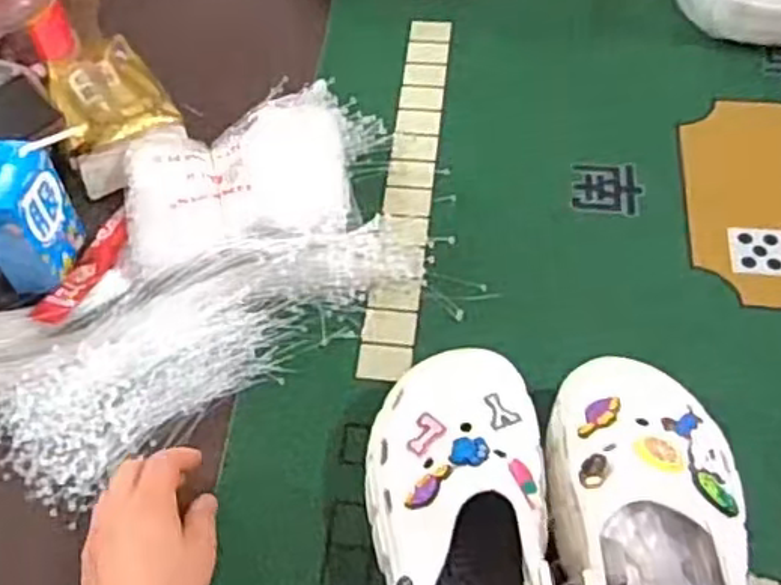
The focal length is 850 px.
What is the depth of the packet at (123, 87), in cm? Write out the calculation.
Opposite edges: (63, 120), (157, 80)
Physical span ≈ 8.8 cm
Span in the image = √((157 − 63)² + (120 − 80)²) = 102 px
Depth = focal length × physical span / span in the image = 850 × 8.8 / 102 = 73.3 cm
